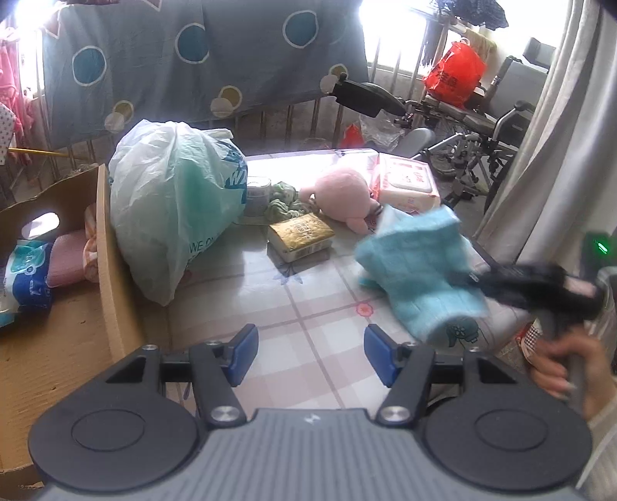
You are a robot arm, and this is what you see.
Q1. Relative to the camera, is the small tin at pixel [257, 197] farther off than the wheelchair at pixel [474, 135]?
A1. no

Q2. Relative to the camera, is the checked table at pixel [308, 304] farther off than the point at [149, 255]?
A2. yes

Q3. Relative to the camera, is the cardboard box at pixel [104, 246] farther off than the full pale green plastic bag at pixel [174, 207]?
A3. no

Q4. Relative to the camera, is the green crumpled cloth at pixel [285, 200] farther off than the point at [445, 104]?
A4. no

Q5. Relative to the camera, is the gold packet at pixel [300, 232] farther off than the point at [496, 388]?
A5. yes

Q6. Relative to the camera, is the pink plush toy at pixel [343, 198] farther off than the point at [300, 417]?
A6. yes

